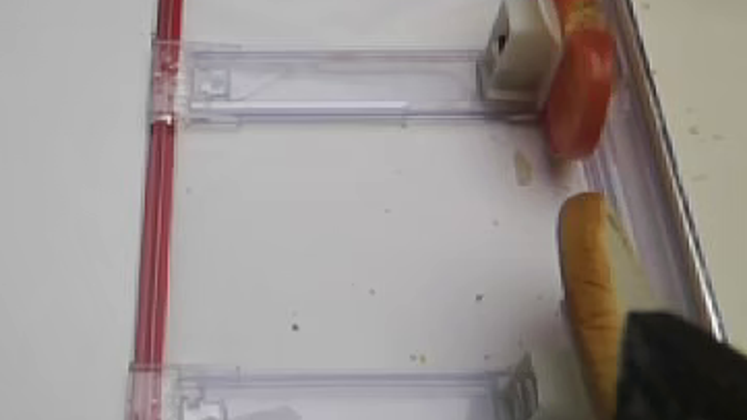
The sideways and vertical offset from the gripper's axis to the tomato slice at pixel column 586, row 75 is 113 millimetres to the right and 31 millimetres down.
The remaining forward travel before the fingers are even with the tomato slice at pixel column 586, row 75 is 225 millimetres.
